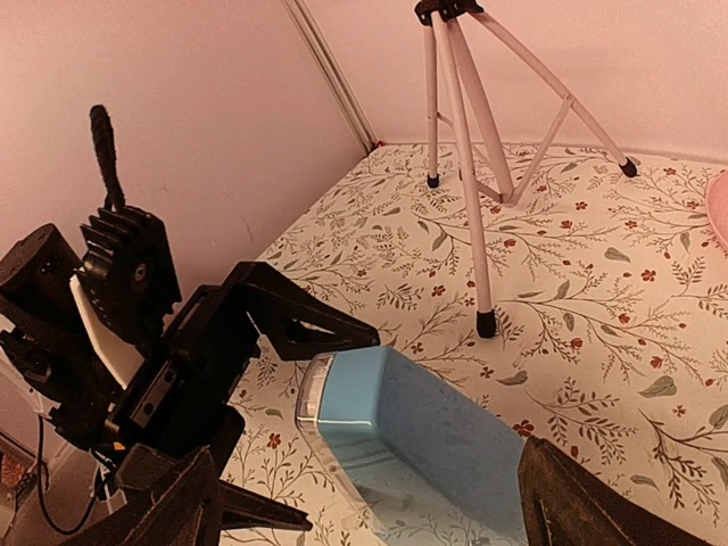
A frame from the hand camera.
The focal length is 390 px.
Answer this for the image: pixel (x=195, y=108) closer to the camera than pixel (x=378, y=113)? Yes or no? yes
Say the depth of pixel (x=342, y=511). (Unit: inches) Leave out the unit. 11.6
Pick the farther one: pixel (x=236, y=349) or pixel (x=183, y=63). pixel (x=183, y=63)
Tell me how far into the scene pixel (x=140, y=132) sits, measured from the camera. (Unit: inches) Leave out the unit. 22.7
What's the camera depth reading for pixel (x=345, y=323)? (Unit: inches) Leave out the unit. 7.5
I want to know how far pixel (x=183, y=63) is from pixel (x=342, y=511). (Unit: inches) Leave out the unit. 29.0
